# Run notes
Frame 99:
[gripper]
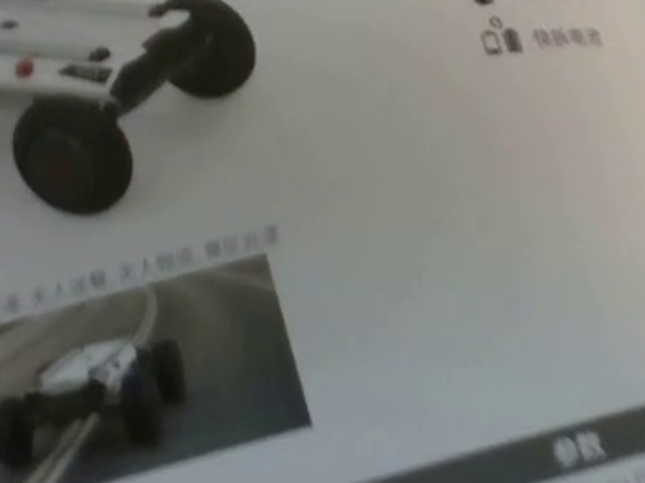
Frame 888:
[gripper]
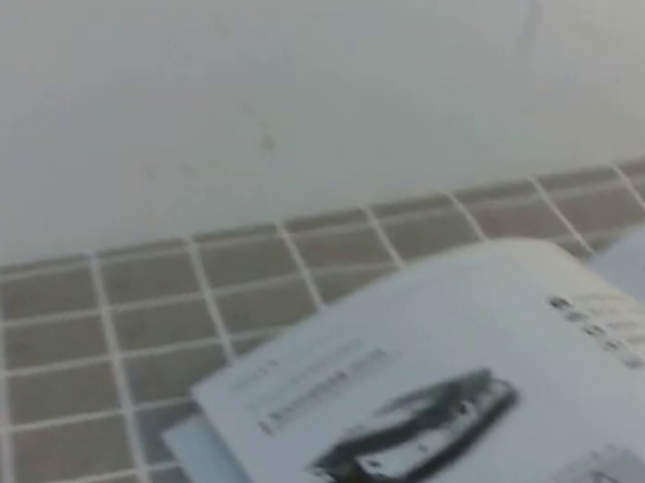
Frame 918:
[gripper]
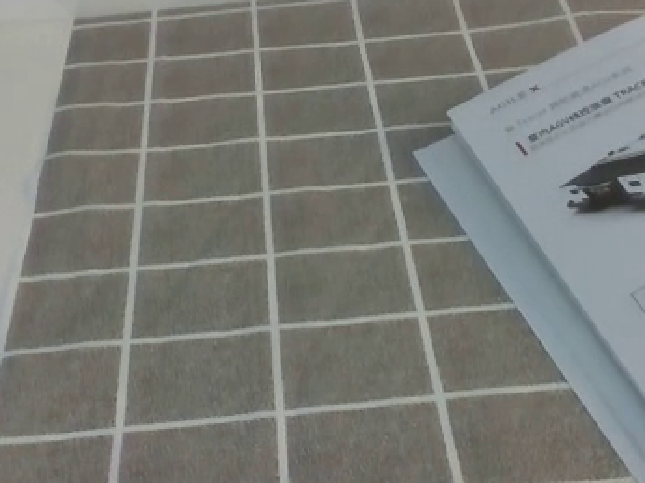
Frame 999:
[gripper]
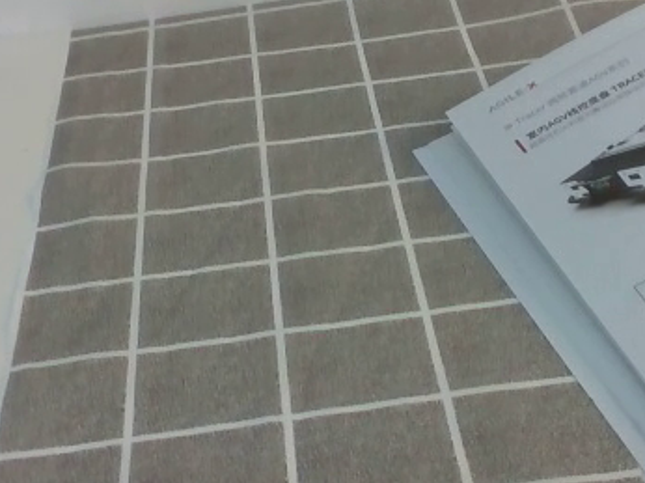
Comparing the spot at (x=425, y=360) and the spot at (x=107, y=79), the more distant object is the spot at (x=107, y=79).
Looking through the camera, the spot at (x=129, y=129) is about 48.9 cm away.
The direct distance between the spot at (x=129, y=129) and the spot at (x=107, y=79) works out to 4.8 cm.
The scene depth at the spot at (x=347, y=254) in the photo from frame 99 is 22.7 cm.
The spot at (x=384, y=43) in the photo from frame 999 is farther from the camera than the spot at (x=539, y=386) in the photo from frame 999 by 18.4 cm.
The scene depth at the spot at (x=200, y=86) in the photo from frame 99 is 23.5 cm.
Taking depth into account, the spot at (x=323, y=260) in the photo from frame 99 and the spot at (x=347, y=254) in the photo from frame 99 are 0.5 cm apart.
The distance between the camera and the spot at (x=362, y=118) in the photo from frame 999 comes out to 47.4 cm.
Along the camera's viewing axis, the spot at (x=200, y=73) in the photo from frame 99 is 23.5 cm out.
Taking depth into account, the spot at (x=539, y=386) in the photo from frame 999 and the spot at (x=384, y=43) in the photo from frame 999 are 23.1 cm apart.
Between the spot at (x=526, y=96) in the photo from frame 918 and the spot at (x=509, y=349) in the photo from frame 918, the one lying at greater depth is the spot at (x=526, y=96) in the photo from frame 918.
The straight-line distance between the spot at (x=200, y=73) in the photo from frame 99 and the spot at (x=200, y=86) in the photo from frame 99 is 0.3 cm.
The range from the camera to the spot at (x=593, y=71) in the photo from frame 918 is 44.3 cm.
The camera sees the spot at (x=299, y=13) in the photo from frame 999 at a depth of 55.7 cm.
